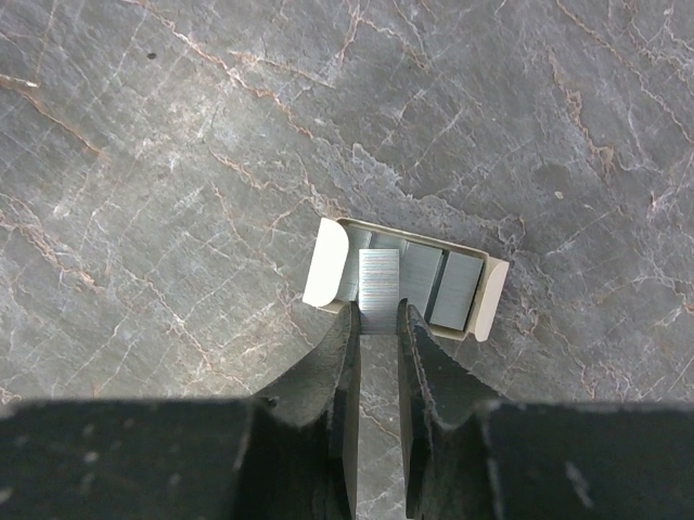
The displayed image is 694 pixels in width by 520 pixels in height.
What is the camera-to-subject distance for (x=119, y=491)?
3.2cm

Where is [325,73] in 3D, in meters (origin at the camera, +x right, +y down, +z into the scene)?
(-0.007, -0.064, 0.161)

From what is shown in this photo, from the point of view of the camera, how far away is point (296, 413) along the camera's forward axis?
0.228ft

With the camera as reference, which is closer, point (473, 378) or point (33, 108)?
point (473, 378)

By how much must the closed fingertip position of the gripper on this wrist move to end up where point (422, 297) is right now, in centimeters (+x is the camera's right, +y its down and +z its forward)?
(1.5, -0.4, 1.1)

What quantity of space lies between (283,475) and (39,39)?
17.2cm

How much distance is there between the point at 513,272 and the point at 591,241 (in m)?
0.032

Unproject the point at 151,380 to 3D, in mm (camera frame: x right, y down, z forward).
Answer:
(-72, 45, 179)

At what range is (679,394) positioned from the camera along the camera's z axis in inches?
7.12

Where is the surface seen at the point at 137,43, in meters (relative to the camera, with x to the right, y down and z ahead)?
(-0.068, -0.071, 0.159)

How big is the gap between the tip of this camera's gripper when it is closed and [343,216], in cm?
4.0

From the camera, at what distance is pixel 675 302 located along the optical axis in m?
0.174

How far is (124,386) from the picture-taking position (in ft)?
0.587

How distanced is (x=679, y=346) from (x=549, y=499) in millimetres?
193

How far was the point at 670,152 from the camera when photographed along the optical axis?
0.164 meters

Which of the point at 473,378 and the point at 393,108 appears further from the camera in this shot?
the point at 393,108

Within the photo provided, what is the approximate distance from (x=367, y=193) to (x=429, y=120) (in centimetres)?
3.4

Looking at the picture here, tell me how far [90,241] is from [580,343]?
185mm

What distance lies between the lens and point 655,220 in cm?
16.9

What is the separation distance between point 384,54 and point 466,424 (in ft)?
0.480

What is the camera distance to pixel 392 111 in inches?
6.40

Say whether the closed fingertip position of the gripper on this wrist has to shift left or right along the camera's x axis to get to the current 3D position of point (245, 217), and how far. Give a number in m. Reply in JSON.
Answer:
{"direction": "left", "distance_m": 0.046}

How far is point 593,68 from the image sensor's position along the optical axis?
0.160 metres

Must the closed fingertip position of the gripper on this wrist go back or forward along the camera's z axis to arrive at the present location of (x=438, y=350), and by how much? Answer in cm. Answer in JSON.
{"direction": "back", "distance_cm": 4.7}
